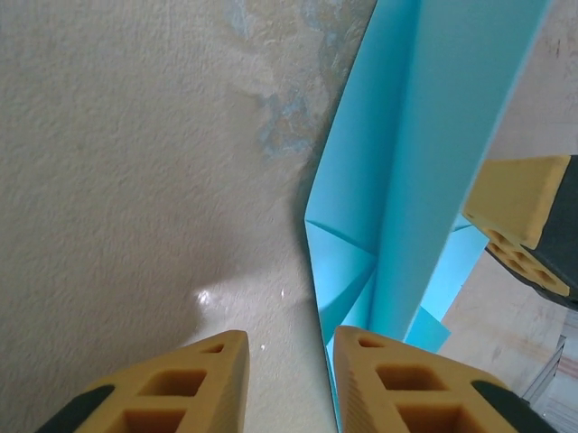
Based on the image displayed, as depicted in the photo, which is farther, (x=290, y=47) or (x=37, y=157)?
(x=290, y=47)

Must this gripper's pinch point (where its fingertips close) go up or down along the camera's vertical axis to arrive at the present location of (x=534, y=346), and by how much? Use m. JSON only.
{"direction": "down", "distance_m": 0.133}

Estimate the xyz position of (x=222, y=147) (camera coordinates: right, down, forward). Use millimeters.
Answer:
(-16, -17, 90)

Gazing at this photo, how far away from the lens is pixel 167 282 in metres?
0.09

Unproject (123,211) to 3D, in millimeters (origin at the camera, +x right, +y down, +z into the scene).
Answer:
(-36, -1, 78)

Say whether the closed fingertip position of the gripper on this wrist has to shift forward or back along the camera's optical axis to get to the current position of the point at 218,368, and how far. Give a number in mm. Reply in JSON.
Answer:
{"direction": "back", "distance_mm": 24}

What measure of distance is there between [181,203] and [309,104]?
48mm

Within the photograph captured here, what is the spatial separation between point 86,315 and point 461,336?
249 millimetres

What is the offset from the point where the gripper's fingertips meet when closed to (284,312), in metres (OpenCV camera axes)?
(-0.001, -0.001, 0.027)

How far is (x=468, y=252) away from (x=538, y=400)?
59.0cm

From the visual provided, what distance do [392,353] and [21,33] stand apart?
92 mm

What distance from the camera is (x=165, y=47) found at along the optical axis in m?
0.08

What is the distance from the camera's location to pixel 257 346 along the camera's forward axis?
0.12 m

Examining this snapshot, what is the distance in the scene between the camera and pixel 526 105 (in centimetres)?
22.2

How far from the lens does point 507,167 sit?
13.4 cm

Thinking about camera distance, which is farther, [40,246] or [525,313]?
[525,313]

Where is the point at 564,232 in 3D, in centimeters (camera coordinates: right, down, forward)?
(9.9, 0.6, 12.4)

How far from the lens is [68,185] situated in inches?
2.76

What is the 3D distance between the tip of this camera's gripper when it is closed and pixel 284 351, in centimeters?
3.6

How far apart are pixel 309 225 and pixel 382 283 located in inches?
1.36

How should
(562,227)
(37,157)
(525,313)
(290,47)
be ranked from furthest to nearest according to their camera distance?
1. (525,313)
2. (562,227)
3. (290,47)
4. (37,157)

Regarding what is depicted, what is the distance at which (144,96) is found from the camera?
7.5 centimetres

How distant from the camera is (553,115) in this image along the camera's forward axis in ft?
0.86

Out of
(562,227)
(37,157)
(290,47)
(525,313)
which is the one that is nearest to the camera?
(37,157)

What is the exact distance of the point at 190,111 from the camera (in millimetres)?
83

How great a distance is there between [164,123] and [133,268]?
0.04 metres

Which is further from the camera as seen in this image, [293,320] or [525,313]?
[525,313]
